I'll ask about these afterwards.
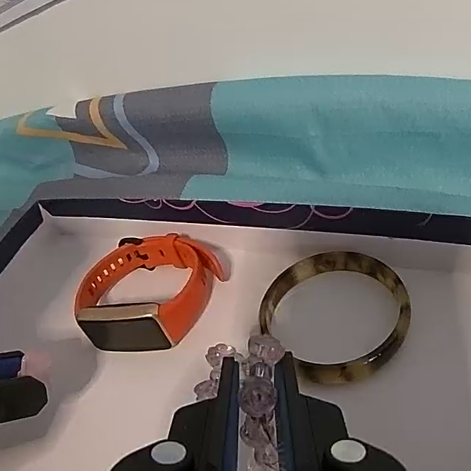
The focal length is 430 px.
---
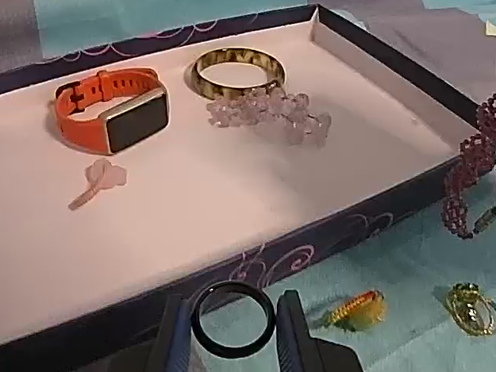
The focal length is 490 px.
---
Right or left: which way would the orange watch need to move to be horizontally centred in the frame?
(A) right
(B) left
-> (A)
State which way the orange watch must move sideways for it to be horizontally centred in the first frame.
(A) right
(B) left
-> (A)
